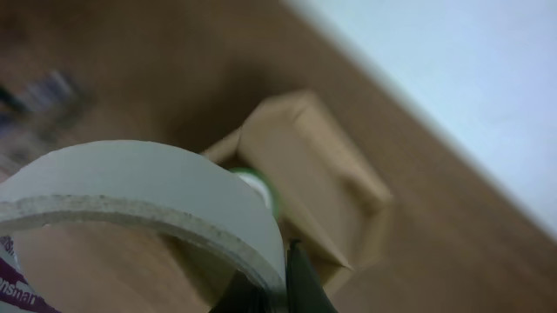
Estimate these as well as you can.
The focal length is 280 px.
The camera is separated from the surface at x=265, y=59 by 44.8 cm.
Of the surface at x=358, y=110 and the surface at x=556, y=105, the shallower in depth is the surface at x=556, y=105.
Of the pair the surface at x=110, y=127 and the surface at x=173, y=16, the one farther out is the surface at x=173, y=16.
